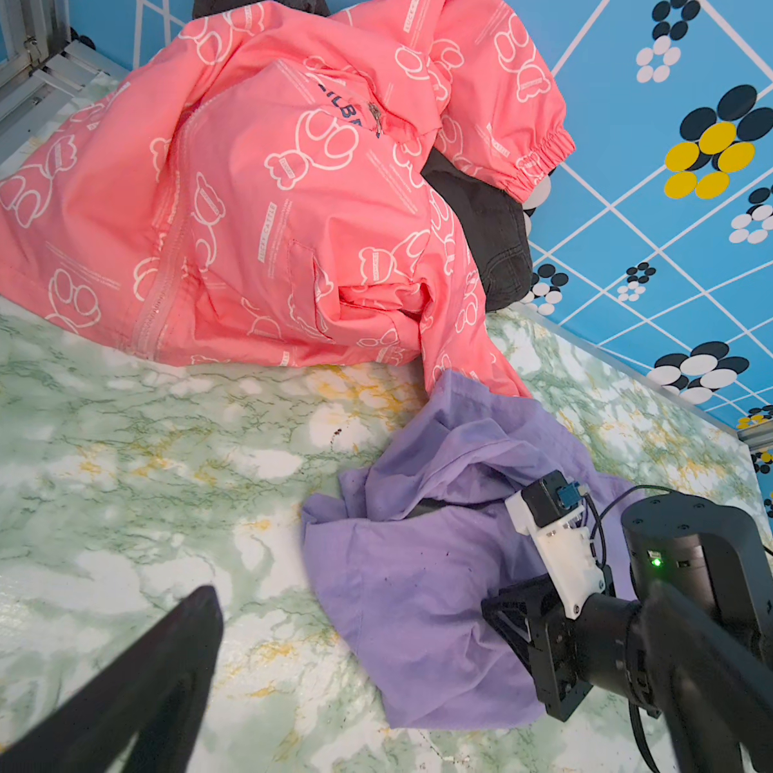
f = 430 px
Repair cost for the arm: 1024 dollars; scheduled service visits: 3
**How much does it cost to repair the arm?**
Repairing the arm costs 1024 dollars.

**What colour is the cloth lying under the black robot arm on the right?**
The cloth under the robot arm is purple.

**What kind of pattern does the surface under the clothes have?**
It has a marble-like pattern with green, white and yellowish patches.

**teleop check: sideways distance from claw to the coral-pink garment seen at (267, 200)?**
left by 10.4 cm

**Please tell me if, in the camera image, the end effector must shift up or down to be aimed at the coral-pink garment seen at (267, 200).**
up

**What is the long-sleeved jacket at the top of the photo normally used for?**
Wearing over other clothes

